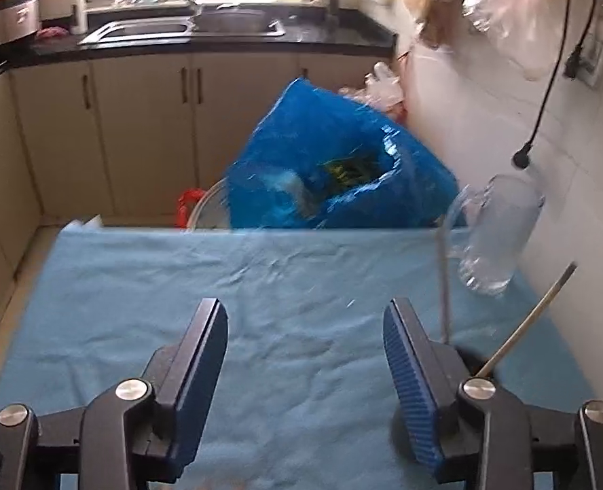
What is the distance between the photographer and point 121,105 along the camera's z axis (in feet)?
4.460

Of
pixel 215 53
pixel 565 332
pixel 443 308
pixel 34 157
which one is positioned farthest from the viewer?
pixel 34 157

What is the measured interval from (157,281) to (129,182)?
120.6 cm

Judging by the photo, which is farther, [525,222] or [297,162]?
[297,162]

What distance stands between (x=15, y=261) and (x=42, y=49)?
2.729ft

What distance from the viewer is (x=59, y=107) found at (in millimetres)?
1317

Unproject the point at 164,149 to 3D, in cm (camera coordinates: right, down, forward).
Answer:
(-52.4, -35.7, 150.0)

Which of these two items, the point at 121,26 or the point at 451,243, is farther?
the point at 121,26

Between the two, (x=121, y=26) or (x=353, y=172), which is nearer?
(x=353, y=172)

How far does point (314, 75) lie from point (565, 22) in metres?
0.988

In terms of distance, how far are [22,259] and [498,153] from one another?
1720 millimetres

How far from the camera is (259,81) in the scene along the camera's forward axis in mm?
1378

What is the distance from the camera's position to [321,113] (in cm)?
80.2

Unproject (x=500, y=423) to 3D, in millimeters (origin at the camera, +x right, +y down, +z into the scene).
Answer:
(37, 35, 68)

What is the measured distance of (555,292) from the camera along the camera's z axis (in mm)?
308

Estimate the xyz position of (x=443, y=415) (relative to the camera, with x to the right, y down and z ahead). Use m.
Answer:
(0.027, 0.034, 0.074)

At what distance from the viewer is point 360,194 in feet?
2.210

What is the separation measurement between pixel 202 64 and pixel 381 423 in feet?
4.222

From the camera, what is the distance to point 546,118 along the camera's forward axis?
2.099 ft

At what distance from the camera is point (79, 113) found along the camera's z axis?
1.347 meters

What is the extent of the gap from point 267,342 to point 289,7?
1.691m

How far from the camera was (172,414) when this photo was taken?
76mm

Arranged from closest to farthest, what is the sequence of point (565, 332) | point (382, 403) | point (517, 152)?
point (382, 403), point (565, 332), point (517, 152)
